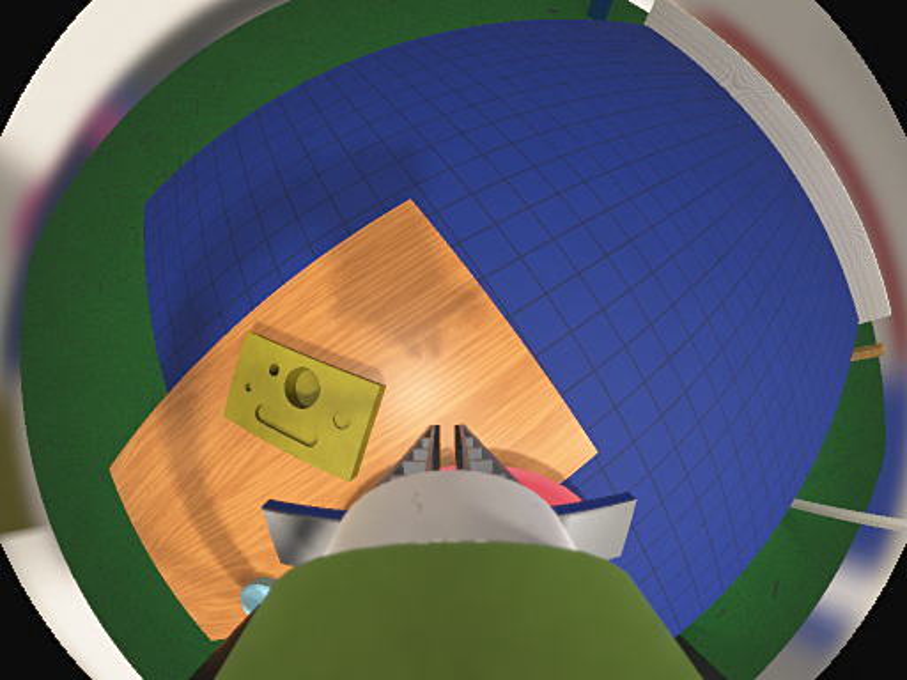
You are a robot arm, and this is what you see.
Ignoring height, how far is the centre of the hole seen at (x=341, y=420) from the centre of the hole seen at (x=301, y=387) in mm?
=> 44
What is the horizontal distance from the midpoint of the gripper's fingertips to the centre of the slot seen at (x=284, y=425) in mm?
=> 137
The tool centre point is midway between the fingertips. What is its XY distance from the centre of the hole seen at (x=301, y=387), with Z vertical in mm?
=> 122
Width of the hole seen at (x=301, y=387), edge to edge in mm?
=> 35
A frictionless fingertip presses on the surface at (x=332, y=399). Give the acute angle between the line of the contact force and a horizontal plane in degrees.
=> 90
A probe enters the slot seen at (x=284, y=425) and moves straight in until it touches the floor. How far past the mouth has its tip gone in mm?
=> 6
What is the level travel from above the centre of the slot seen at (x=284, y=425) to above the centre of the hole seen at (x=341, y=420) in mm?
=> 54
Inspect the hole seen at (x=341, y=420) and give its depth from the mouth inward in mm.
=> 4
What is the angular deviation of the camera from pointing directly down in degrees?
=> 9
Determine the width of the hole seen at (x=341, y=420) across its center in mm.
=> 15
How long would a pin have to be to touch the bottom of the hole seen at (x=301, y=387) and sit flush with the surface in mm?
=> 21
